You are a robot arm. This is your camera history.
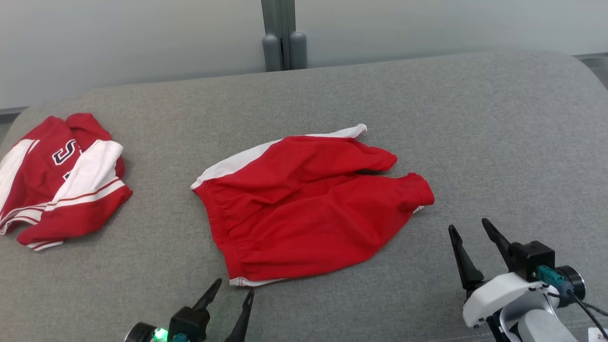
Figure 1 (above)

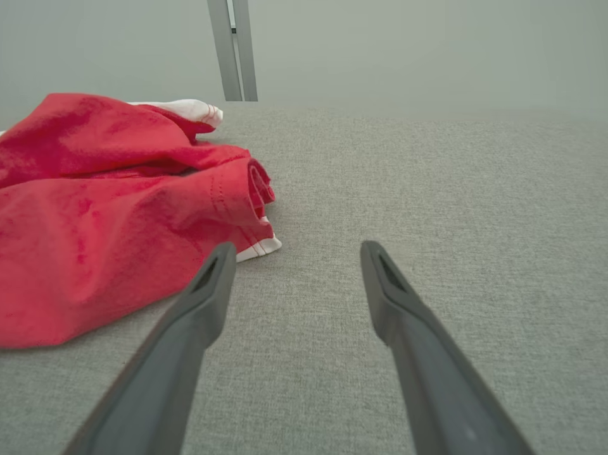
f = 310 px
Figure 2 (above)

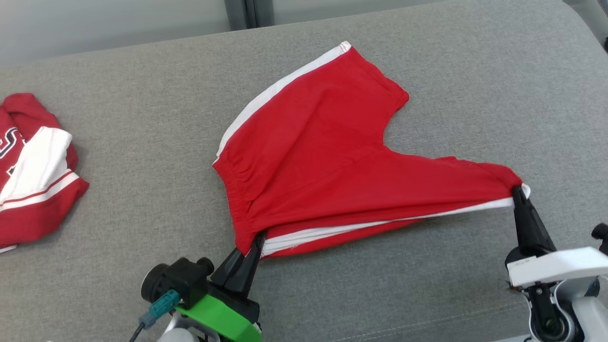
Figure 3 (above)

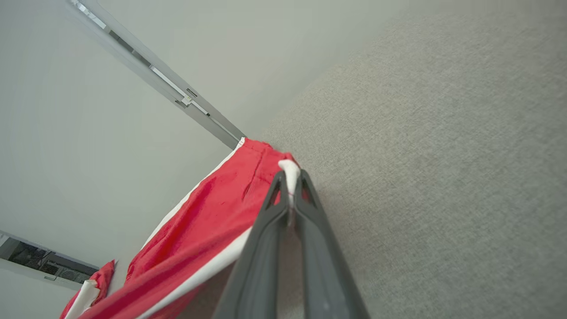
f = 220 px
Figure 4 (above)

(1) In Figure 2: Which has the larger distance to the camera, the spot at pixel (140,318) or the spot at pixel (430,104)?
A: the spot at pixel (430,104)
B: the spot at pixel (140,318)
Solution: A
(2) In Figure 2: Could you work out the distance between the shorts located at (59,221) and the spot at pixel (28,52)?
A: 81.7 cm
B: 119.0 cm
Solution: A
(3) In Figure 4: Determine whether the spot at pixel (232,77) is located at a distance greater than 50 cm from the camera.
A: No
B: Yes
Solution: B
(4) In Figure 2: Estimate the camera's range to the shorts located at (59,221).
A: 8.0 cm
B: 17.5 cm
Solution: B
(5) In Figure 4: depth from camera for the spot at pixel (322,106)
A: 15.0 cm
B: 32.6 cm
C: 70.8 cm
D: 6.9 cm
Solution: B
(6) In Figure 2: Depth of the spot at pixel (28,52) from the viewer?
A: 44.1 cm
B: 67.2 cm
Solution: B
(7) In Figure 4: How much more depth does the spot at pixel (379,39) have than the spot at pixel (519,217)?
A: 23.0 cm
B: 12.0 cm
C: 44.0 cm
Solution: A
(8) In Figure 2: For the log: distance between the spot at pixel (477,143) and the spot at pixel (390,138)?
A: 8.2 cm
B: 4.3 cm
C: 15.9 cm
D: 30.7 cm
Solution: A
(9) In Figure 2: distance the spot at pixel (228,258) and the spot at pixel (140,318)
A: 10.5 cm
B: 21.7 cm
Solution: A
